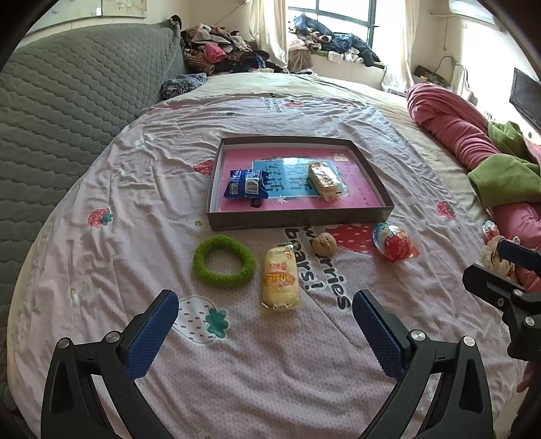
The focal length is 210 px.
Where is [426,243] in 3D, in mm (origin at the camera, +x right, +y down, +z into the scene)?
(280, 22, 287)

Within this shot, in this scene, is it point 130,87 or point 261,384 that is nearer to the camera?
point 261,384

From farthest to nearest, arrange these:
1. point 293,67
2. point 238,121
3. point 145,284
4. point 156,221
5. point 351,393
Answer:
1. point 293,67
2. point 238,121
3. point 156,221
4. point 145,284
5. point 351,393

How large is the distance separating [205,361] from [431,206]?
49.9 cm

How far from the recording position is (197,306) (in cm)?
22.8

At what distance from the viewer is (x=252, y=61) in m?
1.291

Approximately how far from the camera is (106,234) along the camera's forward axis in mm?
285

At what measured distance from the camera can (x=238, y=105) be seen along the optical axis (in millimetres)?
631

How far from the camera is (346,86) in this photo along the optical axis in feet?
3.485

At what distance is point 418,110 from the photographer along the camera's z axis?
25.97 inches

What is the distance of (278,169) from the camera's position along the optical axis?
0.396 metres

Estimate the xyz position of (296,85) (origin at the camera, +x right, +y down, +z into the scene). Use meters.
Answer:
(0.163, -0.805, 0.941)

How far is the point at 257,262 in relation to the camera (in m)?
0.273

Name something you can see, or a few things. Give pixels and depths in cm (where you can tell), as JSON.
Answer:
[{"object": "green ring", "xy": [224, 261]}, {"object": "bedsheet", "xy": [134, 176], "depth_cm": 38.7}, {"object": "shallow tray", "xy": [297, 217], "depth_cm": 29.7}]

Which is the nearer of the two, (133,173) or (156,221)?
(156,221)

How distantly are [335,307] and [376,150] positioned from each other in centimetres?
43.5

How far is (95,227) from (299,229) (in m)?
0.370

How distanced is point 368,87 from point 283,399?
5.856 feet
